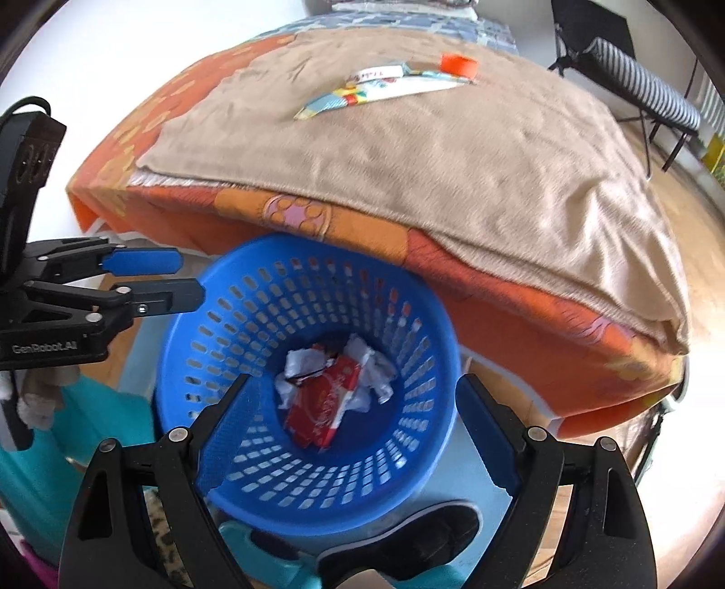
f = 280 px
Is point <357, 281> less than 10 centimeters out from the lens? No.
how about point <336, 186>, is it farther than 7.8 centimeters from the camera Yes.
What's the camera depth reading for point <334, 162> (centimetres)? 19.4 centimeters.
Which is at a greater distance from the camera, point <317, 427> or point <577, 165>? Point <317, 427>.
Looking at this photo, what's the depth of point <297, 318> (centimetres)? 37.3 centimeters.
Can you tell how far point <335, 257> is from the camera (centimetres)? 25.8 centimeters.
